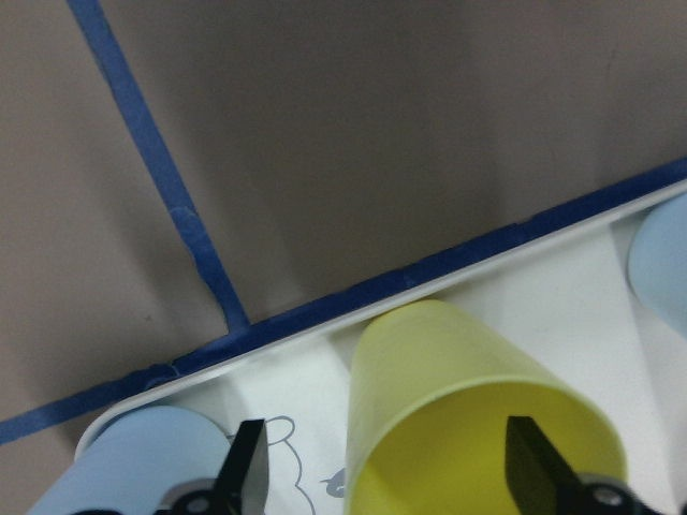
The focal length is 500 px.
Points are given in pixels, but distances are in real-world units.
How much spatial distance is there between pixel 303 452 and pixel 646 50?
0.705ft

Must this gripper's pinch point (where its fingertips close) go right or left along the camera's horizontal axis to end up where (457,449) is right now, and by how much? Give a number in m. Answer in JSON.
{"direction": "right", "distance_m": 0.030}

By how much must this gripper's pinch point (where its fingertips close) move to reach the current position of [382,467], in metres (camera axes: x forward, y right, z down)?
(0.014, 0.000, 0.016)

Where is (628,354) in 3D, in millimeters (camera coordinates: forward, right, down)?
(218, 123, 43)

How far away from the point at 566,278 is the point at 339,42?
13.0 cm

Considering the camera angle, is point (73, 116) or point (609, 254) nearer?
point (73, 116)

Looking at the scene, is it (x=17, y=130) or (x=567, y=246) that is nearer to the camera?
(x=17, y=130)

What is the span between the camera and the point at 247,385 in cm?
20.7

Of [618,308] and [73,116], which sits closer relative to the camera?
[73,116]

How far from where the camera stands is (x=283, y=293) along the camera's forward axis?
0.202m

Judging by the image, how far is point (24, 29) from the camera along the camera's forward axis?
16.9cm

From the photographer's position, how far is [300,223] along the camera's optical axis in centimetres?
19.5

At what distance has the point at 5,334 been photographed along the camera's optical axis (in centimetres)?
19.5

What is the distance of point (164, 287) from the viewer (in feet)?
0.644

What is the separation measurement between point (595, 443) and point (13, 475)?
0.763 ft

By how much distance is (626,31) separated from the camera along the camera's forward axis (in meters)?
0.187

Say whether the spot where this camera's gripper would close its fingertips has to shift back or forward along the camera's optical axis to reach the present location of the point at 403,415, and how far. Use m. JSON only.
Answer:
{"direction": "back", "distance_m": 0.025}

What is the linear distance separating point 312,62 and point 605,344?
0.169 meters

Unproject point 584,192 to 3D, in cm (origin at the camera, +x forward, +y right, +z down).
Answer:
(20.1, 9.6, -2.6)

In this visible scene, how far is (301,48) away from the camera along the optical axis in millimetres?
179

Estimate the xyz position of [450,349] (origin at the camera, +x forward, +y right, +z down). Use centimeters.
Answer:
(15.7, 3.2, 2.9)

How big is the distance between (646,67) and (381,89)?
0.104 m

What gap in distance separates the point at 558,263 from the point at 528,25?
0.305ft

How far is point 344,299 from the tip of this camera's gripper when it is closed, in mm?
62

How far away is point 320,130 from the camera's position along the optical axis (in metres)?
0.187
